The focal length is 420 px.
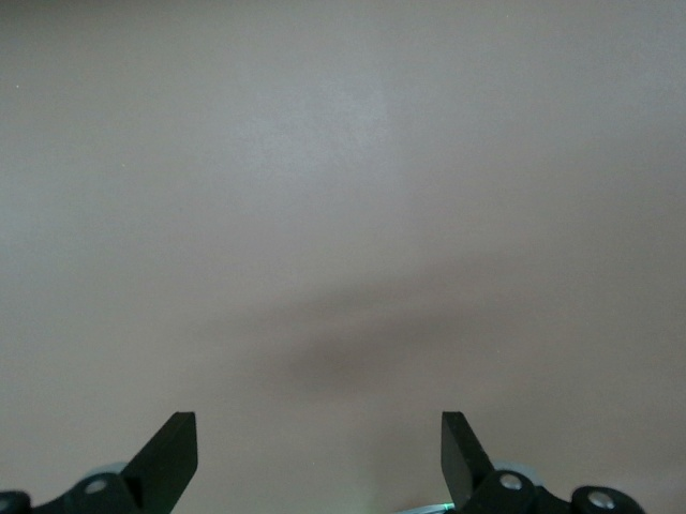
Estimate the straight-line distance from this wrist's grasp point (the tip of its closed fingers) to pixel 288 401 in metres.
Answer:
0.509

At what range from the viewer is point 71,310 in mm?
616

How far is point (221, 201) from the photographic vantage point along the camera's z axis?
0.595 meters

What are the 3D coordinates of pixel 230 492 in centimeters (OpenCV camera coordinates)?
(-18.6, 37.3, 66.6)

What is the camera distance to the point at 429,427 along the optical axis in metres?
0.653

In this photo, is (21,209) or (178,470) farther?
(21,209)

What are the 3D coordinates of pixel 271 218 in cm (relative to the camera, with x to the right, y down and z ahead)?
(-10.8, -6.2, 60.0)

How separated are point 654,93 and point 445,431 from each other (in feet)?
2.143

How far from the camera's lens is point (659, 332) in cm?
63.5

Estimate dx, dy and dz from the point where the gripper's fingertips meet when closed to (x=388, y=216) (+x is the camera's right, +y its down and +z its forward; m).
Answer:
(0.071, -0.127, 0.438)

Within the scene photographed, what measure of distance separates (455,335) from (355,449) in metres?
0.241

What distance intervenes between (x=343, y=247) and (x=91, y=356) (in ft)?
1.371

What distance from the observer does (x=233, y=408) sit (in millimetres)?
644

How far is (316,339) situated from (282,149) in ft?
0.932

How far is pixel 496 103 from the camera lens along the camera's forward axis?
579mm

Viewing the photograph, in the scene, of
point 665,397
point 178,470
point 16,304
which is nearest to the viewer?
point 178,470

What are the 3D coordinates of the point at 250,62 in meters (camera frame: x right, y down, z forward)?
(-0.131, -0.272, 0.565)

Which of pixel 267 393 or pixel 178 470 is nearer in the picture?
pixel 178 470

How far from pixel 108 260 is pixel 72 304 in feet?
0.294

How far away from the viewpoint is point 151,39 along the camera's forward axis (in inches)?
21.93

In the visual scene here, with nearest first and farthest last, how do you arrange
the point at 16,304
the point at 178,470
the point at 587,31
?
the point at 178,470 → the point at 587,31 → the point at 16,304

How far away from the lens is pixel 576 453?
66.4cm

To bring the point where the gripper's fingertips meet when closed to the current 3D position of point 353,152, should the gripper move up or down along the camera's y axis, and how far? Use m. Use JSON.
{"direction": "up", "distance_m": 0.216}

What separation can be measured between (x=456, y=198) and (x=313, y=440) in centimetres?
43.3

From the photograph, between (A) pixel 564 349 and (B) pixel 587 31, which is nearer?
(B) pixel 587 31

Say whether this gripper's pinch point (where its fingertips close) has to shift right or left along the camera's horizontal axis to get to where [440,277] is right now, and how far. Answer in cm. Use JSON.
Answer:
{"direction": "right", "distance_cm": 14.9}

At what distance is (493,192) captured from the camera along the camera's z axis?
598 millimetres
